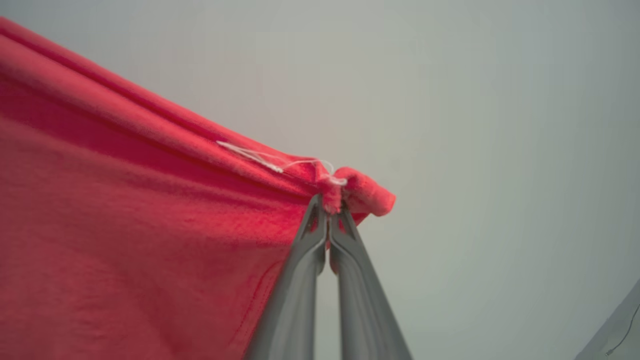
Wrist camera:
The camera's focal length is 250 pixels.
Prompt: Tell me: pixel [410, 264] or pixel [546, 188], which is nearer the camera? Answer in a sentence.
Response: Pixel [546, 188] is nearer the lens.

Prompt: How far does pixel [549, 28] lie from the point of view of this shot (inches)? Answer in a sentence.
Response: Its depth is about 13.9 inches.

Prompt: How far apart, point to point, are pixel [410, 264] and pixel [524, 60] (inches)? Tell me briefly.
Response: Somewhere around 14.4 inches.

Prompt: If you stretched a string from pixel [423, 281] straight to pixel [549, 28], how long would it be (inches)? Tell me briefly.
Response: approx 17.7 inches

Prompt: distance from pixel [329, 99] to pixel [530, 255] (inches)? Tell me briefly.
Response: Estimated: 16.4 inches.

